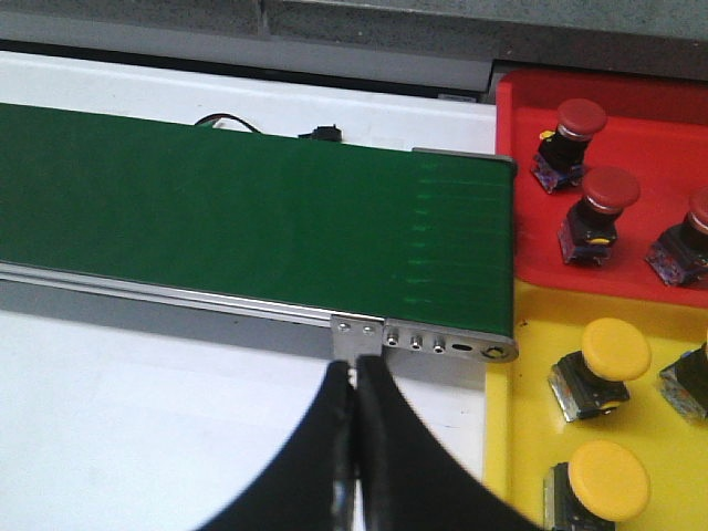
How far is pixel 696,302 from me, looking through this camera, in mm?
373mm
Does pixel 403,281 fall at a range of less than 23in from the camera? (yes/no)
Yes
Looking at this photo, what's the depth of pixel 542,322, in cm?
40.0cm
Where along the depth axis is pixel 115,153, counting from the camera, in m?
0.414m
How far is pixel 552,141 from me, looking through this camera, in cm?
45.0cm
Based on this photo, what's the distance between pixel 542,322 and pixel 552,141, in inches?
6.0in
